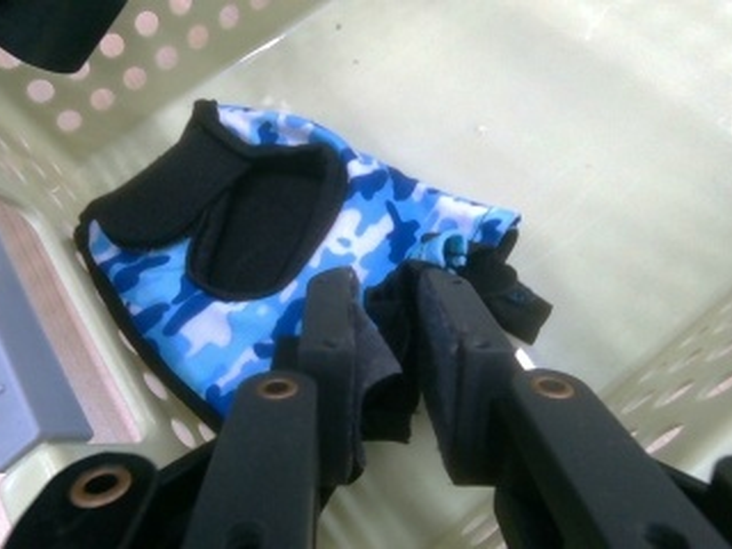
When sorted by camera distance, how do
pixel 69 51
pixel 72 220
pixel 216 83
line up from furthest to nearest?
pixel 216 83
pixel 72 220
pixel 69 51

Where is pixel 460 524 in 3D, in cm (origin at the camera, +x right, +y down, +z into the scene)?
(2.7, 7.1, 14.1)

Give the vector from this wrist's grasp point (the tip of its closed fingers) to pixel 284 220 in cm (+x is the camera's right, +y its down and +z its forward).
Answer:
(-2.3, -2.0, 1.4)

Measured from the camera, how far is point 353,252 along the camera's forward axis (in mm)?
120

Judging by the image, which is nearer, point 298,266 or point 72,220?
point 298,266

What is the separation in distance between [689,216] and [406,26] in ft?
0.428

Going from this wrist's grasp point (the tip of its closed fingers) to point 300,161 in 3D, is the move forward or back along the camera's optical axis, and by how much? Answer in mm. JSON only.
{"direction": "forward", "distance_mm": 21}

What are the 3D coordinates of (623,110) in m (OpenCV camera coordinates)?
(0.094, -0.060, 0.186)

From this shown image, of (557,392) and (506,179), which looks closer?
(557,392)

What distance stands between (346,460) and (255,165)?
95mm

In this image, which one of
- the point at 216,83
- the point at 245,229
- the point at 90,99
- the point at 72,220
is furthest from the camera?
the point at 216,83

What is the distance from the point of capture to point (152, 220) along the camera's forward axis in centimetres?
14.0

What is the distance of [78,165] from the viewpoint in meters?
0.198

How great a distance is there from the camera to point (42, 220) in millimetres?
142

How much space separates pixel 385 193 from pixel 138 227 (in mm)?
72

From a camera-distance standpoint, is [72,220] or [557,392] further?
[72,220]

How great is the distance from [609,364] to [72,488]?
14.6 cm

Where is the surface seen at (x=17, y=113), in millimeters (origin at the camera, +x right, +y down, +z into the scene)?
(-125, -58, 170)

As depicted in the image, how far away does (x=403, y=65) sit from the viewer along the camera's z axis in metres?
0.203

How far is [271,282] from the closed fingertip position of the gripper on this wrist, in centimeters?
2.5

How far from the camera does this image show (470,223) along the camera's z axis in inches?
4.54

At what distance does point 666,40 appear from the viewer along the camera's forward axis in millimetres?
195

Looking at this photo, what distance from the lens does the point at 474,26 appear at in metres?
0.207

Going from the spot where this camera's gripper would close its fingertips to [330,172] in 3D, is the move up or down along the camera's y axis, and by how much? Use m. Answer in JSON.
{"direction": "up", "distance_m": 0.032}

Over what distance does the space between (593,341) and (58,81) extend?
204mm

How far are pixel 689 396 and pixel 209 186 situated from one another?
12.3 cm

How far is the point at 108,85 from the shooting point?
0.610 ft
